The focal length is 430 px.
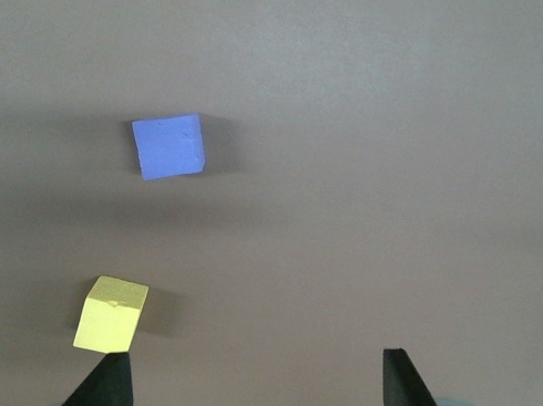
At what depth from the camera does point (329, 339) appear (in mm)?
571

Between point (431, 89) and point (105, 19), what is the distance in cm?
36.8

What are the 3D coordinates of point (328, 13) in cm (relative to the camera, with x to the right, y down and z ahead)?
(6.3, -20.8, 46.5)

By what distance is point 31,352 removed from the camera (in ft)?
1.772

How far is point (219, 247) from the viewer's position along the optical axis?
0.525m

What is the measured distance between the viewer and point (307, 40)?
18.54 inches

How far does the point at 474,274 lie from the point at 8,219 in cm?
58.2

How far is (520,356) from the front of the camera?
1.987ft

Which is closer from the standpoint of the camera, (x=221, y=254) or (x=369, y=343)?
(x=221, y=254)

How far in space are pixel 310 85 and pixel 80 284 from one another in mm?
361

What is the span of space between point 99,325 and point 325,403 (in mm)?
327

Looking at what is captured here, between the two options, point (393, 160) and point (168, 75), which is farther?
point (393, 160)

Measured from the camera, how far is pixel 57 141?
47.7cm

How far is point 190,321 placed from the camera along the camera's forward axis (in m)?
0.548

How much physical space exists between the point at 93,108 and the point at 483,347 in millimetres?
597

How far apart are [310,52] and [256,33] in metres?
0.063

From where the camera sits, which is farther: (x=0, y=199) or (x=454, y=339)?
(x=454, y=339)

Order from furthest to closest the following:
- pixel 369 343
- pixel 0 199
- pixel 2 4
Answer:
pixel 369 343
pixel 0 199
pixel 2 4

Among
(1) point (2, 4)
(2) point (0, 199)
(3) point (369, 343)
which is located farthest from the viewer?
(3) point (369, 343)

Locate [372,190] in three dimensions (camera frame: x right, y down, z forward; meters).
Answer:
(0.125, -0.015, 0.522)

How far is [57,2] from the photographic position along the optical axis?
0.442 metres

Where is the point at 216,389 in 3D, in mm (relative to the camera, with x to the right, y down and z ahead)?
(-73, 251, 577)

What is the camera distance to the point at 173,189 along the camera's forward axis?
0.502m
